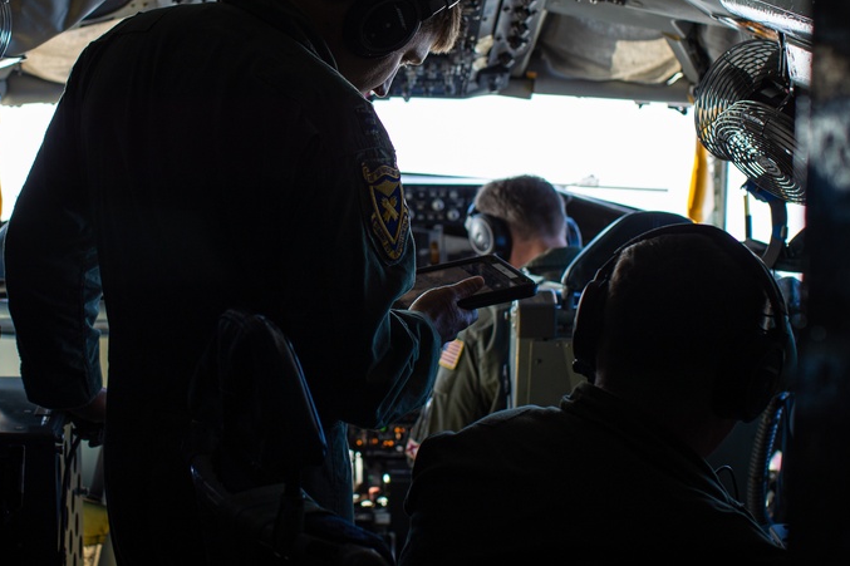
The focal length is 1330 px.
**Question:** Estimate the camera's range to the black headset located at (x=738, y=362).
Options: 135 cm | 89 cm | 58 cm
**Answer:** 135 cm

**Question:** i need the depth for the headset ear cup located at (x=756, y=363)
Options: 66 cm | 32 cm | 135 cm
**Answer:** 135 cm

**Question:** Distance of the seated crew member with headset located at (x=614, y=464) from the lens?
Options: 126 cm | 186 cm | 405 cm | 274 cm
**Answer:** 126 cm

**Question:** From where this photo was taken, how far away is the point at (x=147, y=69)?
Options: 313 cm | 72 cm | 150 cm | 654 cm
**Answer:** 150 cm

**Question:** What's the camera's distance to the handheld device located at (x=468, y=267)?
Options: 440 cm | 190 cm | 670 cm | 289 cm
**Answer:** 190 cm

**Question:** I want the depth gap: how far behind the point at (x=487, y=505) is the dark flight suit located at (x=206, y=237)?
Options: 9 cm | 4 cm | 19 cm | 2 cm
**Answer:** 19 cm

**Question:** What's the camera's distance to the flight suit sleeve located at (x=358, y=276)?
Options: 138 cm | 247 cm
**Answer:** 138 cm

